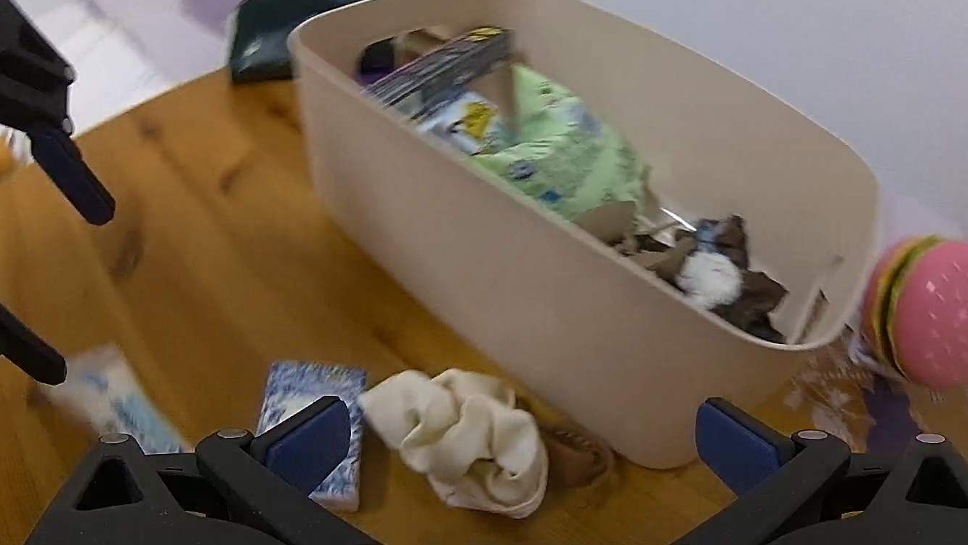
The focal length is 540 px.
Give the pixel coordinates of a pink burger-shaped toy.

<942, 319>

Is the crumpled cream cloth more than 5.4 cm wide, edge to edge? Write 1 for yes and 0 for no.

1

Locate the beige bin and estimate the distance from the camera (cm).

<571, 290>, 19.4 cm

